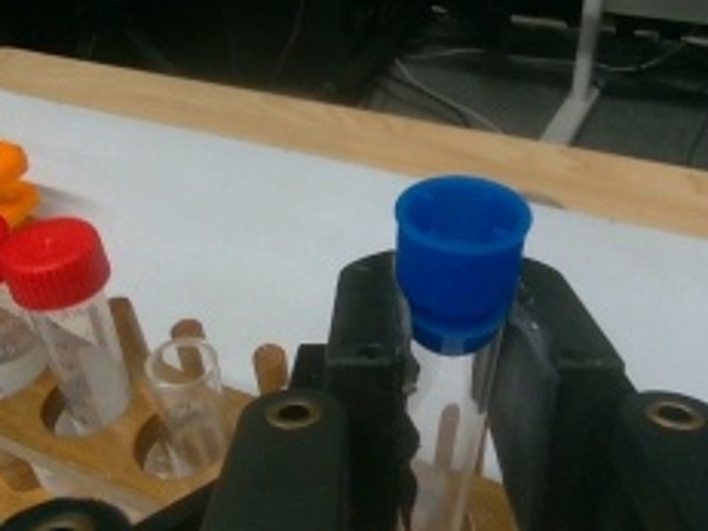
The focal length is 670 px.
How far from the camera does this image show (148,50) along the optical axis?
164.2 centimetres

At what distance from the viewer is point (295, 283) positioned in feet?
1.08

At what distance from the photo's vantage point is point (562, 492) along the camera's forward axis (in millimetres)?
76

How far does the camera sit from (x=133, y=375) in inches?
6.95

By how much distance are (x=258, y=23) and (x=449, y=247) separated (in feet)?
5.33

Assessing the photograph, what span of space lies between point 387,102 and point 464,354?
5.876 ft

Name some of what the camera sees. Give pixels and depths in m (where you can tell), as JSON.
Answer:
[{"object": "uncapped clear tube", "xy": [188, 397]}, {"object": "blue cap", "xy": [461, 271], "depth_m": 0.066}]

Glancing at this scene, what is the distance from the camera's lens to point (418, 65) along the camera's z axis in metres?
1.97

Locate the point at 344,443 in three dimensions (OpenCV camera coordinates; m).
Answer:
(-0.001, 0.017, 0.063)

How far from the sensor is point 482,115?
1722 mm

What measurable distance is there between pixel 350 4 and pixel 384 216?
4.954 feet

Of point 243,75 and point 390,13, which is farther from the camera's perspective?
point 390,13

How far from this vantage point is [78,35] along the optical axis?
64.29 inches

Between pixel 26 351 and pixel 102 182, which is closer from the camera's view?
pixel 26 351

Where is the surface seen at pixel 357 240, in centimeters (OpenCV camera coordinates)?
(0.2, -1.3, 35.0)

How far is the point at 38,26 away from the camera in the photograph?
1.55m
